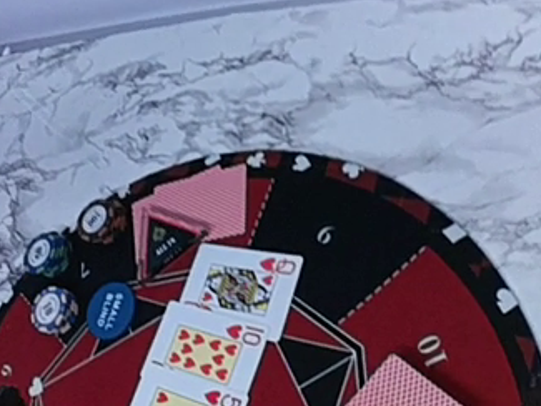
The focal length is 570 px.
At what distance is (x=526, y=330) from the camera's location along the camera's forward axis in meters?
0.312

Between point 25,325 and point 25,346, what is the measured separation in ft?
0.069

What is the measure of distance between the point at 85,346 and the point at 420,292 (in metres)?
0.263

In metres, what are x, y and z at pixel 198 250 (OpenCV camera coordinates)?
(-0.055, 0.037, 0.441)

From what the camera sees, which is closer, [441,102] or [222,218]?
[441,102]

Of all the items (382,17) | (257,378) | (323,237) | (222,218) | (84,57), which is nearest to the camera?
(257,378)

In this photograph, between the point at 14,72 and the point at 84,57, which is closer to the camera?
the point at 84,57

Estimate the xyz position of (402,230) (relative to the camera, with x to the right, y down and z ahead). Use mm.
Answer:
(88, 19, 379)

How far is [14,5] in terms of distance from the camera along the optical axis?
2.351 feet

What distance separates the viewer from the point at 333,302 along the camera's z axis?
374 millimetres

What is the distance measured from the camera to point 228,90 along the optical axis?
1.712ft

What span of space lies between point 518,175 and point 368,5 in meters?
0.227

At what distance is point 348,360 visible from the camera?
13.80 inches

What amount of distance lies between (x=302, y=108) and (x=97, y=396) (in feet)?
0.930

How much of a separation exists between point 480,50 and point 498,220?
0.493 ft

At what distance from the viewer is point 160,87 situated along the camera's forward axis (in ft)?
1.855

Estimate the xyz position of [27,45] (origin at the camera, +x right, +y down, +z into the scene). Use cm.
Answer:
(-35.5, -22.1, 76.2)

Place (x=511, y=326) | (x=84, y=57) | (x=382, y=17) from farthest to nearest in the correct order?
(x=84, y=57), (x=382, y=17), (x=511, y=326)

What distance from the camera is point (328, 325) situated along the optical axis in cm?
36.8

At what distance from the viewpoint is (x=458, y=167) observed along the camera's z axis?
0.386m

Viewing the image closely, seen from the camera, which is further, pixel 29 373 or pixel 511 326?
pixel 29 373

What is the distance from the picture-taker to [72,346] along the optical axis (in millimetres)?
444

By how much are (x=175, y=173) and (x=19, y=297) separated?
191mm
